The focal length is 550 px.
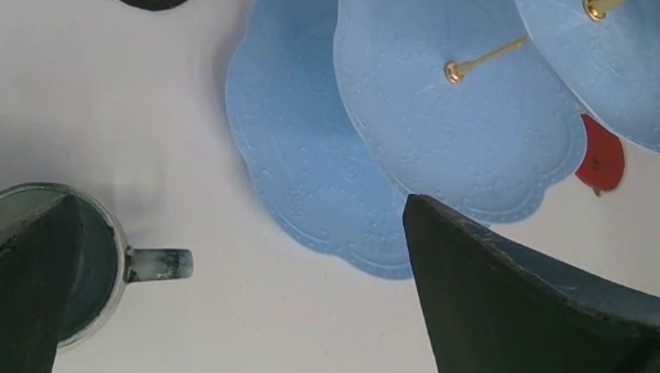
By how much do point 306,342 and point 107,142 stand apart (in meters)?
0.200

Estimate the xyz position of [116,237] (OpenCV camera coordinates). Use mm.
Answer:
(-107, 26, 267)

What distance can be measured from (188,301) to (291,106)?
16.1 cm

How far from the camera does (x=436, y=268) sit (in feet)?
0.435

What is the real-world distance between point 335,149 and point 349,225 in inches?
2.33

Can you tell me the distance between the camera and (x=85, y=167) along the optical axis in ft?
1.122

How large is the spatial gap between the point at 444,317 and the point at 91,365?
0.913ft

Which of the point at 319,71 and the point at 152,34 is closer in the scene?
the point at 152,34

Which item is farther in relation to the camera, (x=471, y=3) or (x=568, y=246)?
(x=568, y=246)

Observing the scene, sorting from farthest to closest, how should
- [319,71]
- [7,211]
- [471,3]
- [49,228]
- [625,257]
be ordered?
[625,257]
[319,71]
[471,3]
[7,211]
[49,228]

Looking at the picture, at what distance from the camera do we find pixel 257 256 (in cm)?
39.6

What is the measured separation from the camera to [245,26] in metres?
0.414

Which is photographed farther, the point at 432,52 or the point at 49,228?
the point at 432,52

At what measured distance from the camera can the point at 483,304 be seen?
109mm

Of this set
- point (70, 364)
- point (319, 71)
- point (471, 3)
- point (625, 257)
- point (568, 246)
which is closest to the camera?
point (70, 364)

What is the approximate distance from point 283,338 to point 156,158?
0.510 ft

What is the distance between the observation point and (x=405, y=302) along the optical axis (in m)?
0.455

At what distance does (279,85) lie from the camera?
16.21 inches

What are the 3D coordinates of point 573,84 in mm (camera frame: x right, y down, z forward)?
(106, -46, 259)

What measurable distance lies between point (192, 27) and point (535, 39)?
9.54 inches

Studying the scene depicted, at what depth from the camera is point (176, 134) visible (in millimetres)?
376

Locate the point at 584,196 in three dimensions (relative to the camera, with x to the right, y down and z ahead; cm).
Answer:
(24.3, 0.8, 57.8)

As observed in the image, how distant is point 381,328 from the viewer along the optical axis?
44.0 centimetres
